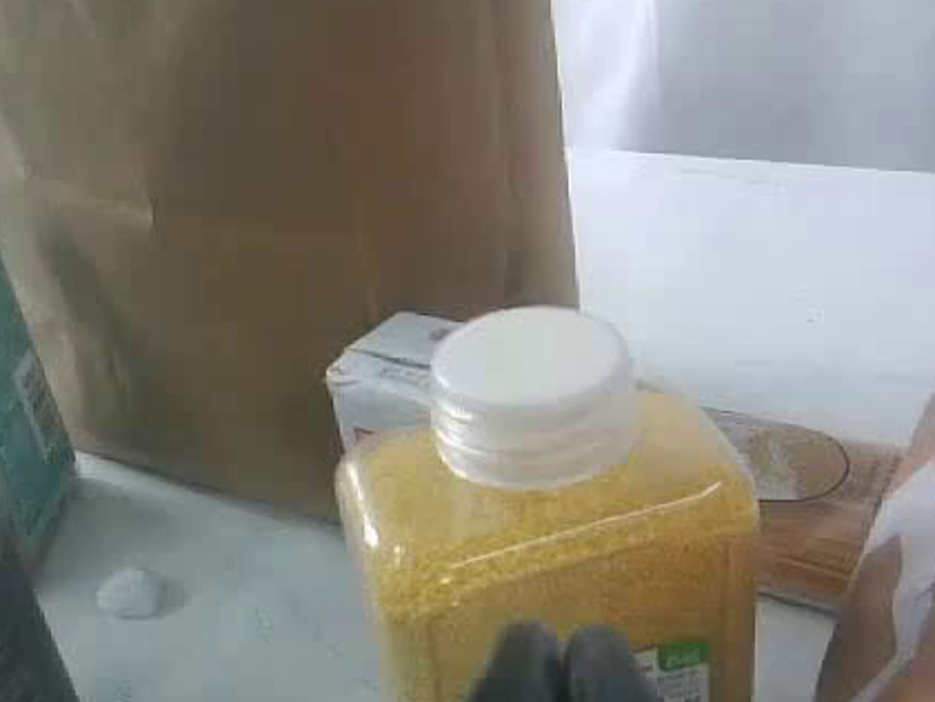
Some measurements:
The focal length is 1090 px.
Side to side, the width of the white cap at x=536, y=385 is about 39mm.
